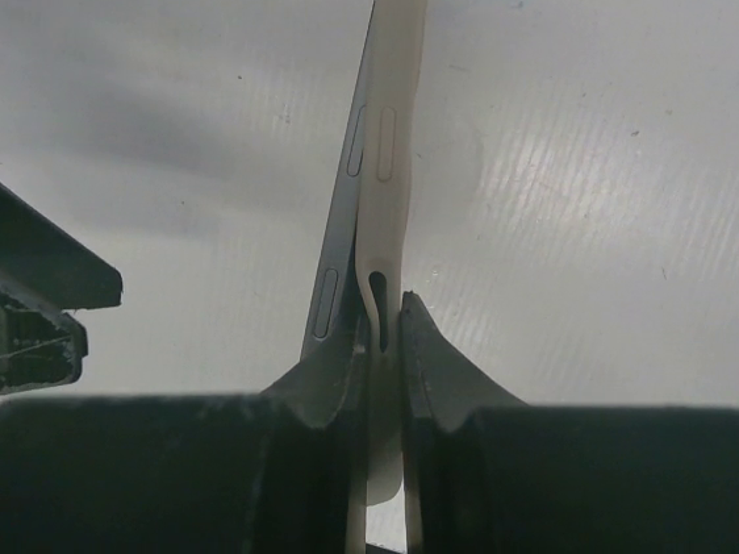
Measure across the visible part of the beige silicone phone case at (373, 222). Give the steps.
Physical size ≈ 1.1 cm
Edge pixels: (356, 221), (405, 224)
Size in the image = √((405 − 356)² + (224 − 221)²) = 49 px
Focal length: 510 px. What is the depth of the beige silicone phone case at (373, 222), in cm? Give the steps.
Depth = focal length × physical size ÷ size in the image = 510 × 1.1 ÷ 49 = 11.4 cm
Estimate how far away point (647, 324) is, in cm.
25.0
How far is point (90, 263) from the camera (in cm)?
17.4
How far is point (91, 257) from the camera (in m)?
0.174
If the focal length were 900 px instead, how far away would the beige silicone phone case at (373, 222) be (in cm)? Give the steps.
Depth = focal length × physical size ÷ size in the image = 900 × 1.1 ÷ 49 = 20.2 cm
